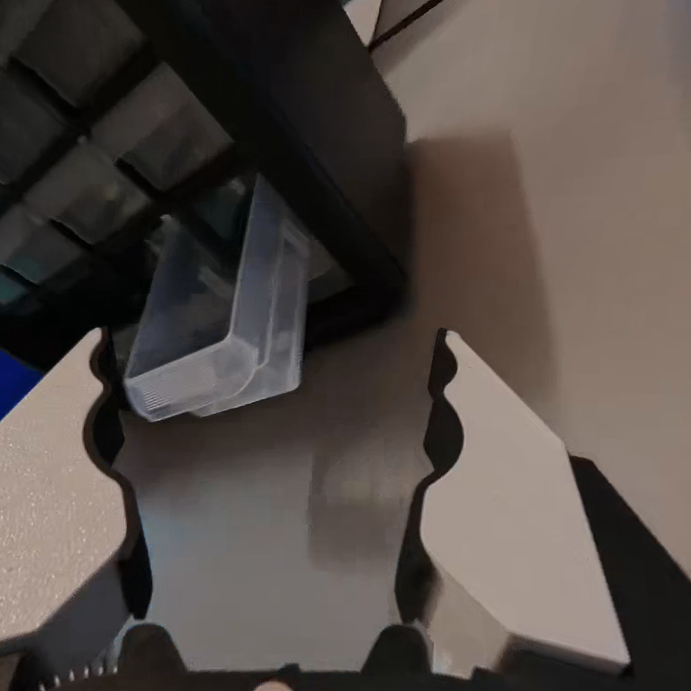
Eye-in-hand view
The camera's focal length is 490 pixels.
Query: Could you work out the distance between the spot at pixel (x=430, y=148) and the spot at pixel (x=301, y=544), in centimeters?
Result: 25.6 centimeters
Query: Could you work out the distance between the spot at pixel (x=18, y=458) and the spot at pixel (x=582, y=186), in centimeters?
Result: 25.0 centimeters
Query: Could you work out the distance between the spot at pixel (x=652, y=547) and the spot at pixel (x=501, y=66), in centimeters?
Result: 34.0 centimeters
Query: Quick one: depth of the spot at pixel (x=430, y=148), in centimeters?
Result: 33.6 centimeters
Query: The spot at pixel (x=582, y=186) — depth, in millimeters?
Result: 247 millimeters
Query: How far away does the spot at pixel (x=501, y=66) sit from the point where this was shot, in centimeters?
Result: 34.3 centimeters
